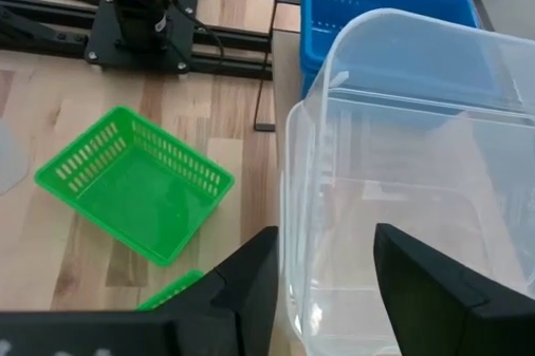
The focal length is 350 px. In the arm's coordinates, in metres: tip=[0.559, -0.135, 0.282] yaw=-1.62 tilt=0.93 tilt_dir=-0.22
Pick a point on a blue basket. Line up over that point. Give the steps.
Blue basket: pixel (330, 5)
Spot straight below the gripper: (239, 342)
Gap right in the picture ≈ 0.038 m
Gap up in the picture ≈ 0.258 m
Picture right, in the arm's axes = (cos(yaw), sin(yaw)) = (cos(-1.62), sin(-1.62)) = (-0.049, -0.999)
Picture up, in the arm's axes = (-sin(yaw), cos(yaw)) = (0.999, -0.049)
Move = gap right * picture right + gap up * picture up = 0.038 * (-0.049, -0.999) + 0.258 * (0.999, -0.049) = (0.256, -0.051) m
Goal = tip + move = (0.559, -0.135) + (0.256, -0.051) = (0.815, -0.186) m
Length of the move = sqrt(0.256^2 + (-0.051)^2) = 0.261 m
Lined up to begin with (within 0.02 m)? 0.261 >= 0.02, so no
